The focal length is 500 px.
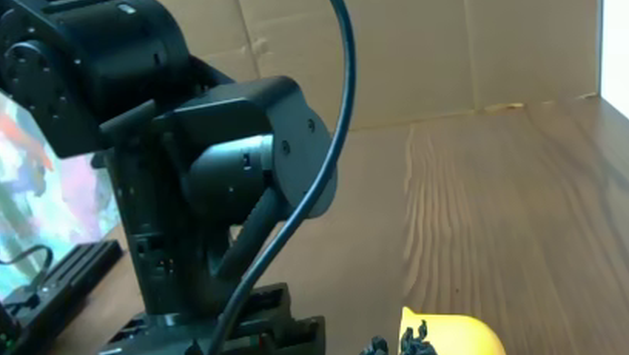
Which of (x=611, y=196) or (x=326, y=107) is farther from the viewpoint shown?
(x=326, y=107)

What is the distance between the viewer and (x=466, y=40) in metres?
0.876

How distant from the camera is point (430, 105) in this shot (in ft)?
3.083

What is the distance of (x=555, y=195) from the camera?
1.937 feet

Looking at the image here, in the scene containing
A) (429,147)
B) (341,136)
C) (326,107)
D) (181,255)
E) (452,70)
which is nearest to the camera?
(341,136)

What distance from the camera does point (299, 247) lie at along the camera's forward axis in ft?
2.032

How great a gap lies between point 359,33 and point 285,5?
14.1cm

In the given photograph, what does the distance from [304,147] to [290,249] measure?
1.249ft

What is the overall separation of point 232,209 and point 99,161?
89mm

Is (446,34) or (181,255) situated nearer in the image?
(181,255)

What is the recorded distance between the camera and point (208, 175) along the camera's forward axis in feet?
0.828

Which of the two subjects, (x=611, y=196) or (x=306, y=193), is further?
(x=611, y=196)

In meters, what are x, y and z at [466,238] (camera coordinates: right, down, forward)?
(0.173, 0.069, 0.551)

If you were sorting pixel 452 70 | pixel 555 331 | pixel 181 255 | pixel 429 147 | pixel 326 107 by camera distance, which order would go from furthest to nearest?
pixel 326 107 > pixel 452 70 > pixel 429 147 > pixel 555 331 > pixel 181 255

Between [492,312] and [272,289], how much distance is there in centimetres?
21.7

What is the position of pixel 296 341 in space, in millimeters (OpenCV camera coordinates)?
(-10, 96, 292)

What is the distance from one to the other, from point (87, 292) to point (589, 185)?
0.634 m

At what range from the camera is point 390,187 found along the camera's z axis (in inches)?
28.37

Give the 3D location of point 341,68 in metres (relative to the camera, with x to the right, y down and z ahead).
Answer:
(0.054, -0.203, 0.952)

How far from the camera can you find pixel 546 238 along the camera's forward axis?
513 mm

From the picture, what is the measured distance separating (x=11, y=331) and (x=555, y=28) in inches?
34.69

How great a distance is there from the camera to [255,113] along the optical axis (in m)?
0.236

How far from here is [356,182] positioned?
759 mm
